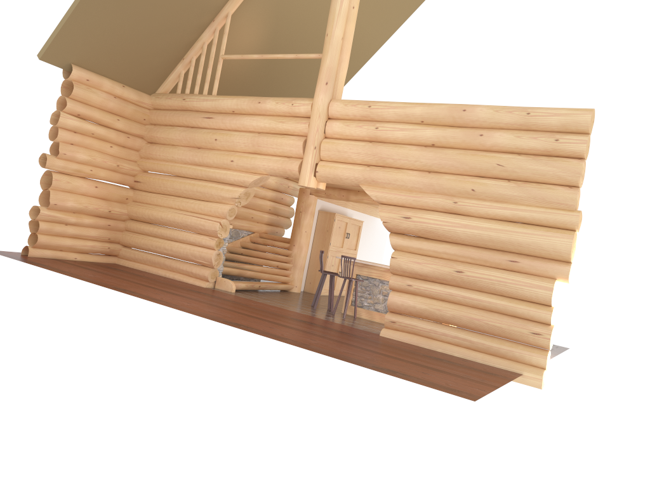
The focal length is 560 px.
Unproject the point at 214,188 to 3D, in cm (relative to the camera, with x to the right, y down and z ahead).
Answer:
(-258, -128, 1312)

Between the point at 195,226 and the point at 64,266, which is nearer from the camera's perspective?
the point at 64,266

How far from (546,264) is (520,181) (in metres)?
1.52

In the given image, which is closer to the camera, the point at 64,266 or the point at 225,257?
the point at 64,266

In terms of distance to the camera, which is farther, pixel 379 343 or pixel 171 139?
pixel 171 139

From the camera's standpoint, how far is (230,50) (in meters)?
14.7

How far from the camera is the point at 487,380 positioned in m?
8.15

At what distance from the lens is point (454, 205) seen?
10152mm

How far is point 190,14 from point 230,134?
119 inches

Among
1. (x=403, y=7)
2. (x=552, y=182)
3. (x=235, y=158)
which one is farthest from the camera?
(x=403, y=7)

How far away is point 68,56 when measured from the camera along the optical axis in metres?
12.3

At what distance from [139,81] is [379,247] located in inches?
400

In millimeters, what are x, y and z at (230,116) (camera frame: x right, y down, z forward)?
(-2190, -2957, 13078)

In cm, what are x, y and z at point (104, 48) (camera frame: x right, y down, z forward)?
(-496, -439, 1265)

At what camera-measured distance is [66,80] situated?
1275cm

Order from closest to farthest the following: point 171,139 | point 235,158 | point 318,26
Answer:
point 235,158
point 171,139
point 318,26

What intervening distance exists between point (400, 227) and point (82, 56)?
8066 millimetres

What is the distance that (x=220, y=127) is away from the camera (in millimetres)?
13248

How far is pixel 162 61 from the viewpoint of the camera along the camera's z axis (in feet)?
45.3

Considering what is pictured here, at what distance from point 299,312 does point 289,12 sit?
821 centimetres

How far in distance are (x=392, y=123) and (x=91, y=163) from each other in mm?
7230

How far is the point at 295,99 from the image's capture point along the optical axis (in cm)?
1219

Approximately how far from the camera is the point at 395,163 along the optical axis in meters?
10.8
